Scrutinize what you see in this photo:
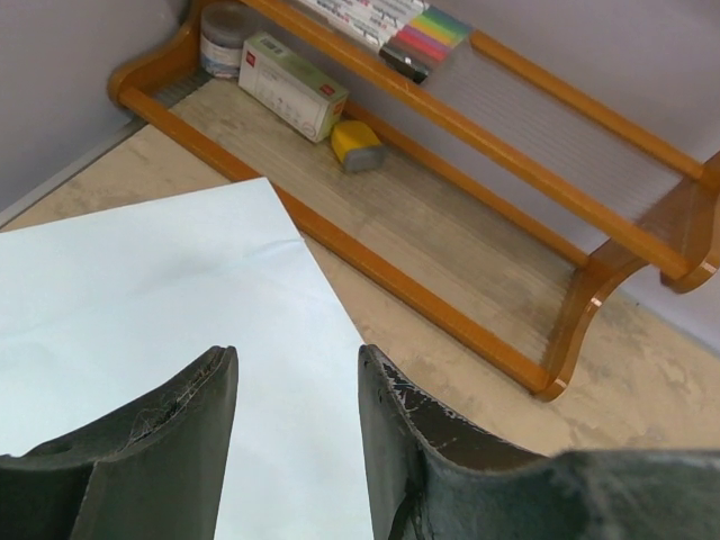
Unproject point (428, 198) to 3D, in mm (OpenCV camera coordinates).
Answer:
(70, -75, 518)

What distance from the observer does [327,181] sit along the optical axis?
19.11 inches

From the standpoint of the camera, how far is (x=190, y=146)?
44.1 centimetres

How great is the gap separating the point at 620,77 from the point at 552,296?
0.678 ft

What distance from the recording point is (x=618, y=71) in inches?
16.55

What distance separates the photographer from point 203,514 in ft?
0.335

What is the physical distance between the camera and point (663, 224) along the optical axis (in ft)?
1.245

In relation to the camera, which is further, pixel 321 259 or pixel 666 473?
pixel 321 259

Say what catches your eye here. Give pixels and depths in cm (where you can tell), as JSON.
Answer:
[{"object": "paper bag", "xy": [117, 293]}, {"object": "wooden rack", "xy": [399, 284], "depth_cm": 43.1}]

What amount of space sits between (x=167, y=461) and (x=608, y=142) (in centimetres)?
43.8

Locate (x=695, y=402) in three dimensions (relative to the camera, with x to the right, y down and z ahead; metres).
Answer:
(0.333, 0.132, 0.505)

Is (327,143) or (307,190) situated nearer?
(307,190)

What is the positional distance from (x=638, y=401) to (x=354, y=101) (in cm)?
41.3

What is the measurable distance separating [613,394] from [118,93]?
0.548 metres

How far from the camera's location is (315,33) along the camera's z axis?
35.9cm

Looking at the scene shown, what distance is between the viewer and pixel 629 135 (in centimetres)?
42.1

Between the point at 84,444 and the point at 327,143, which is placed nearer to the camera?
the point at 84,444

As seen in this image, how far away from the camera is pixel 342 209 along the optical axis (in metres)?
0.473
